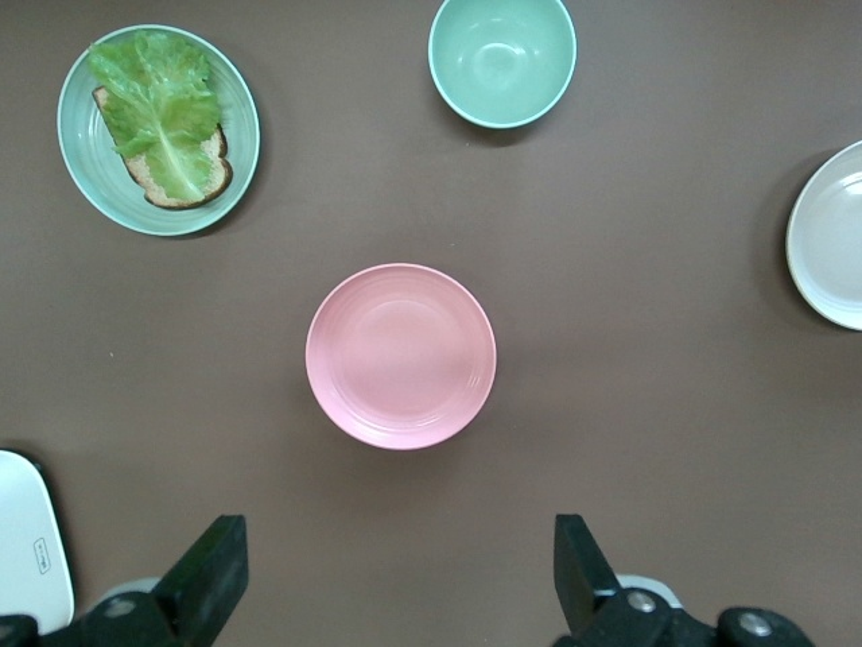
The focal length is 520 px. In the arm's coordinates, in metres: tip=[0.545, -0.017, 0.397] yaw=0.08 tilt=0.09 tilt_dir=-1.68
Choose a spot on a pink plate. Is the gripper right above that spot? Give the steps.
Pink plate: pixel (399, 349)
Where the gripper would land: (431, 322)
Gap right in the image: about -0.035 m
Gap up in the image: about -0.029 m
Image right, in the arm's axes = (cos(yaw), sin(yaw)) = (cos(0.08), sin(0.08)) = (0.997, 0.080)
Image up, in the arm's axes = (-sin(yaw), cos(yaw)) = (-0.080, 0.997)
Move = gap right * image right + gap up * image up = -0.035 * (0.997, 0.080) + (-0.029) * (-0.080, 0.997) = (-0.033, -0.032) m
New position = tip + move = (0.545, -0.017) + (-0.033, -0.032) = (0.512, -0.049) m
Length of the move = sqrt((-0.033)^2 + (-0.032)^2) = 0.046 m
Lined up (within 0.02 m)? 0.046 >= 0.02, so no
